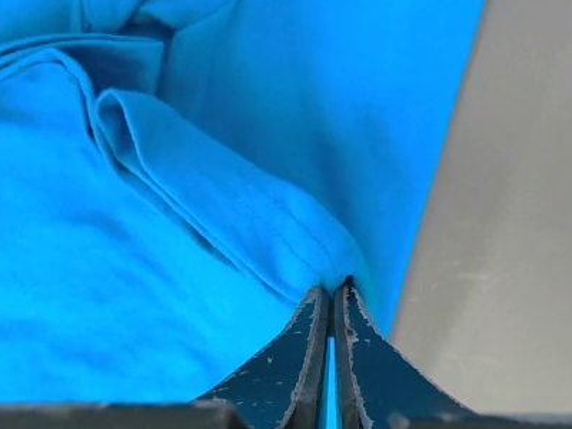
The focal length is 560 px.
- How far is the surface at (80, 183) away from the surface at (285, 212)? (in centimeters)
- Close to 10.3 cm.
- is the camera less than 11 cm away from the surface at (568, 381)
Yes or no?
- no
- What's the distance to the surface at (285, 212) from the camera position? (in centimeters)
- The surface at (285, 212) sits about 16.2 cm away.
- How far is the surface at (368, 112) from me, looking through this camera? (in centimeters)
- Around 21.9 cm.
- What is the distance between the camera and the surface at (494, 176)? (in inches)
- It's 8.6 in away.
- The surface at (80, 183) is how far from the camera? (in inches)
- 8.9 in.
